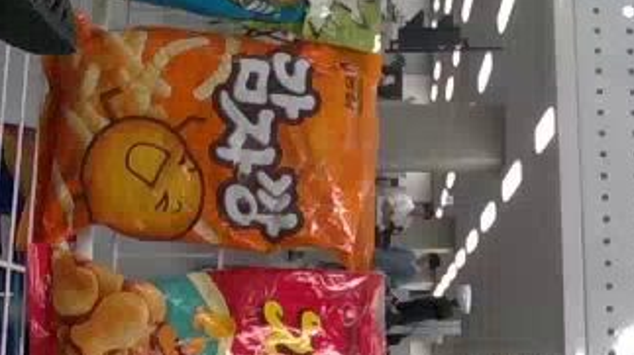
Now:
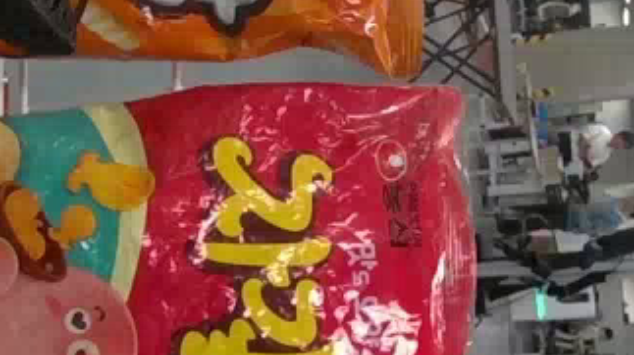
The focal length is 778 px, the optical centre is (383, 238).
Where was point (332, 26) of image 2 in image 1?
[329, 244]
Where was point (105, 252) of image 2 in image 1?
out of view
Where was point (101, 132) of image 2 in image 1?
[199, 291]
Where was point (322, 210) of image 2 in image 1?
[316, 342]
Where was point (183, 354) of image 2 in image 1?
out of view
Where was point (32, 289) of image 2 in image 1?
out of view
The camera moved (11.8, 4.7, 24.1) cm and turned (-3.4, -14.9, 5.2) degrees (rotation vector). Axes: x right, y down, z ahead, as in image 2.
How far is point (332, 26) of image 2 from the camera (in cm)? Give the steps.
Same point in image 1: (329, 244)
Lens distortion: small
Without the rotation = (329, 244) rotated by (3.4, 14.9, -5.2) degrees = (532, 193)
Disparity in x = 532 - 332 = 200 px
Pixels from centre = 532 - 383 = 149 px
Depth = (focal length * move right - pixels from centre * move ahead) / disparity = (778 * 11.8 - 149 * 24.1) / 200 = (9180.4 - 3590.9) / 200 = 5589.5 / 200 = 27.9 cm
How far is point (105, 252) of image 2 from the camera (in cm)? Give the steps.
Same point in image 1: out of view, so can't triangulate
Depth: about 25.7 cm
